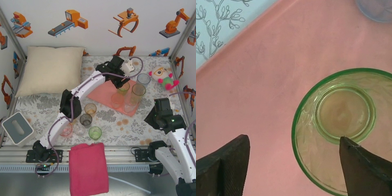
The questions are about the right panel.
What's the approach distance from the fingertips to the tray located at (257, 92) in cm? Digits only. 8.0
Horizontal alignment with the tray located at (257, 92) requires moving which way, left or right? left
